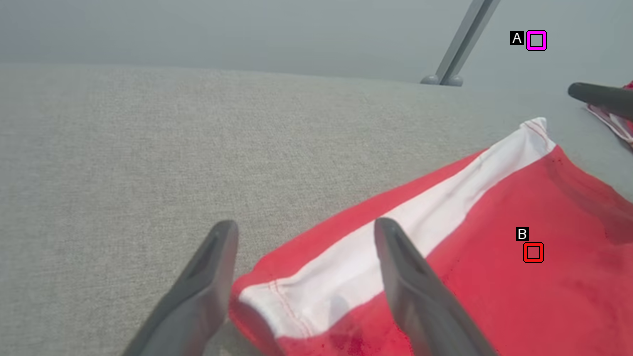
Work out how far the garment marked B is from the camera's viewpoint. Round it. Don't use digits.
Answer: Twenty-one centimetres
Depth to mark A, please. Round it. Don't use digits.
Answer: Seventy-eight centimetres
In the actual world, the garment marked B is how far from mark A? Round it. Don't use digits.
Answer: Seventy-five centimetres
